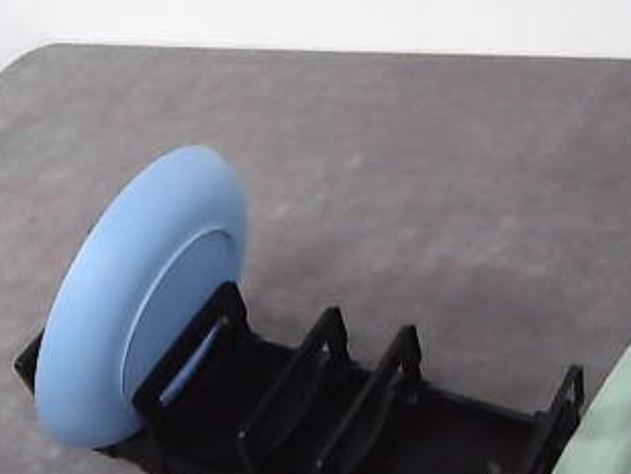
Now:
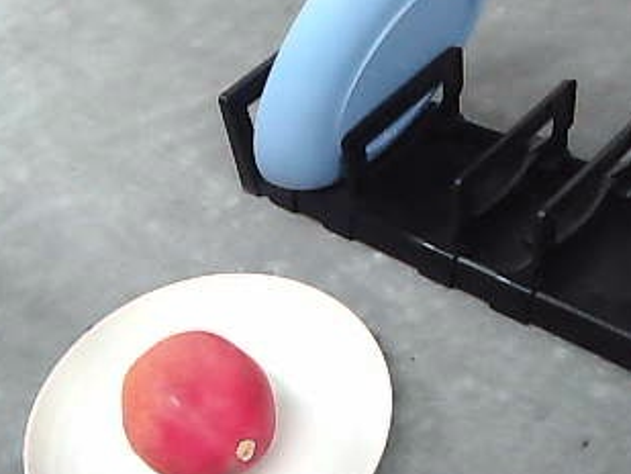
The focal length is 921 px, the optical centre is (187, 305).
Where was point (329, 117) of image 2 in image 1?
[110, 384]
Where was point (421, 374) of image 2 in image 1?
out of view
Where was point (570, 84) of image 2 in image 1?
[334, 312]
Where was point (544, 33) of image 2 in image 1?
[324, 227]
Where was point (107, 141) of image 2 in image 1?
out of view
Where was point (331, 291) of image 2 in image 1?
out of view
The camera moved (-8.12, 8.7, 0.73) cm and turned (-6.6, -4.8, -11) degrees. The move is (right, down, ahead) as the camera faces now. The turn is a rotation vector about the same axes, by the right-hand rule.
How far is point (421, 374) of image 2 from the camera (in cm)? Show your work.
Match in image 1: out of view, so can't triangulate
Depth by eye ≈ 50.6 cm
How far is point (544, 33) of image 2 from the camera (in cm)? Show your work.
Match in image 1: (324, 227)
Lens distortion: small
Without the rotation = (324, 227) rotated by (6.6, 4.8, 11) degrees = (430, 153)
Disparity in y = 153 - 33 = 120 px
Pixels from centre = 153 - 305 = -152 px
Depth = (focal length * move down - pixels from centre * move ahead) / disparity = (921 * 8.7 - (-152) * 0.73) / 120 = (8012.7 - (-110.96)) / 120 = 8123.66 / 120 = 67.7 cm
